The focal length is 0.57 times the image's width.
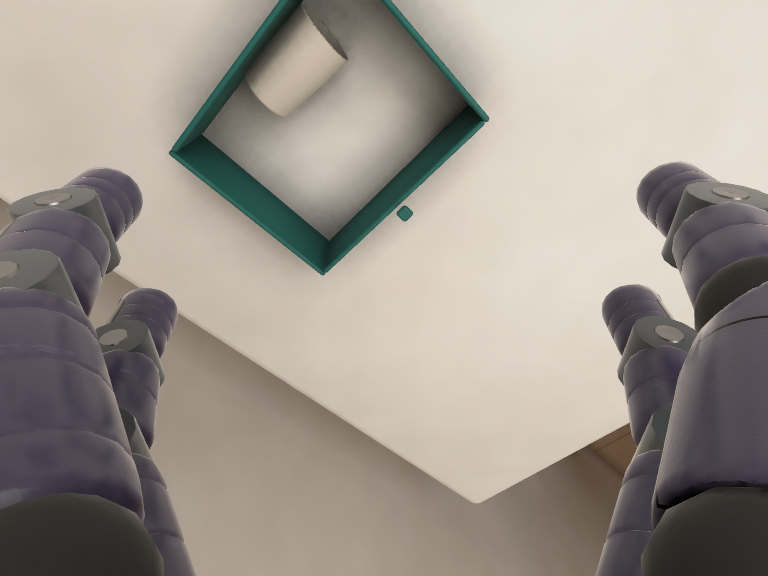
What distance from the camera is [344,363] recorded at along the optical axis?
479mm

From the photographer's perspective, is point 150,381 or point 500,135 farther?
point 500,135

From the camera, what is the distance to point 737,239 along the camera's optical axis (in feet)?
0.297

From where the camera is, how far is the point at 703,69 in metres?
0.328

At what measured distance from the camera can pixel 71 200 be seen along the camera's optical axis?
0.365ft

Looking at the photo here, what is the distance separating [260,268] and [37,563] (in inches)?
15.35

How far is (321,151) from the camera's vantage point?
1.175 feet

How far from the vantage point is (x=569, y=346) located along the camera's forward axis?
0.468m

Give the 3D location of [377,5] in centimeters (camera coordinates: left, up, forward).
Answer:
(0.4, 19.4, 30.6)

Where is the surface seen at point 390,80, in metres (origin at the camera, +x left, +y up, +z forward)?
(-0.005, 0.154, 0.331)

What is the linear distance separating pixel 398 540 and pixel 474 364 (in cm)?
35.1

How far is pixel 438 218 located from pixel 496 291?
0.321 feet

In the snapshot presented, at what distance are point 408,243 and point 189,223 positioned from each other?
0.194 metres

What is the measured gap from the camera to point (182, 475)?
1.587 ft

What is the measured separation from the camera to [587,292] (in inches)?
17.02

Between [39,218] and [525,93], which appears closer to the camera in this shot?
[39,218]

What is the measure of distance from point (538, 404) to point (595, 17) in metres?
0.383

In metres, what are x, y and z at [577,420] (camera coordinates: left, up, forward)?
(-0.230, -0.157, 0.529)

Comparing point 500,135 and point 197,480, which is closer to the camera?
point 500,135

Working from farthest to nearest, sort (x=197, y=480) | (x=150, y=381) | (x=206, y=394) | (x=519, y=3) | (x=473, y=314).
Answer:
(x=206, y=394) → (x=197, y=480) → (x=473, y=314) → (x=519, y=3) → (x=150, y=381)

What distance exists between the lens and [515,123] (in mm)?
348

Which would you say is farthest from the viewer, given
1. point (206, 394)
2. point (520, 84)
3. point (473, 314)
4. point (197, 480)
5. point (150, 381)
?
point (206, 394)

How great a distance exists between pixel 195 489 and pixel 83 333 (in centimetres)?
48.8
